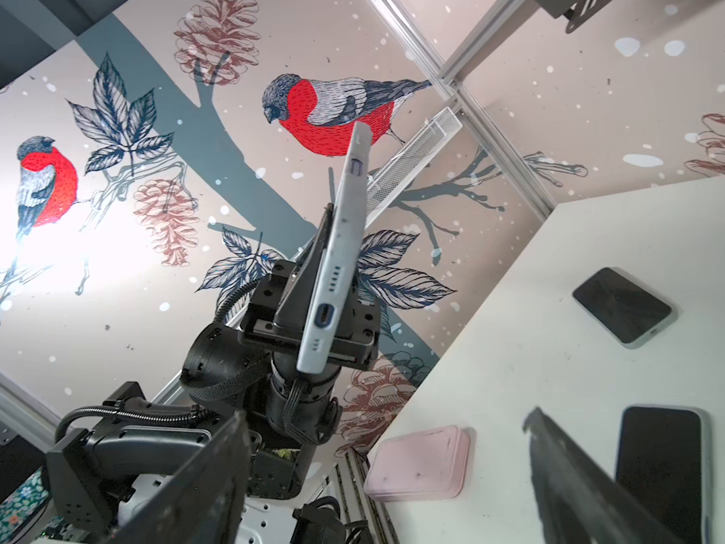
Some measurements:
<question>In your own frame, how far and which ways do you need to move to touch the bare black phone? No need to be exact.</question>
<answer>256 millimeters right; 232 millimeters down; 138 millimeters forward.</answer>
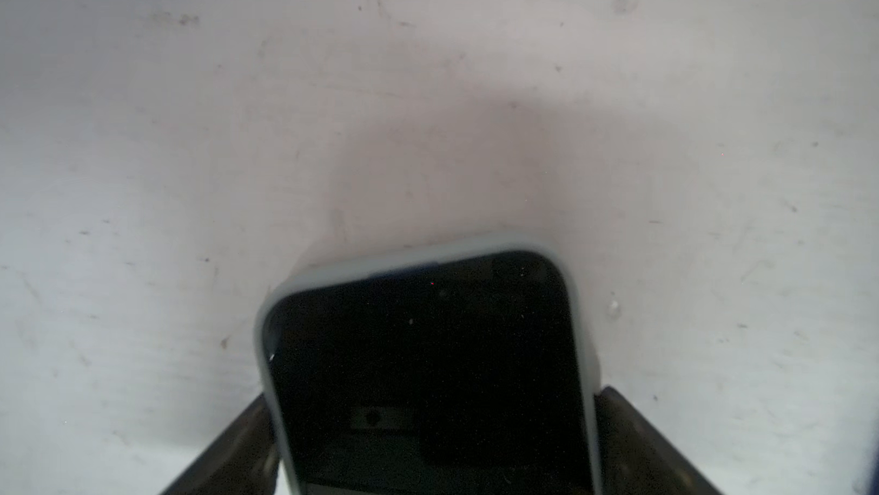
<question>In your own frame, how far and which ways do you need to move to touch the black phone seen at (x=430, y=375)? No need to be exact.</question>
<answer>1 millimeter left; 18 millimeters up; 6 millimeters back.</answer>
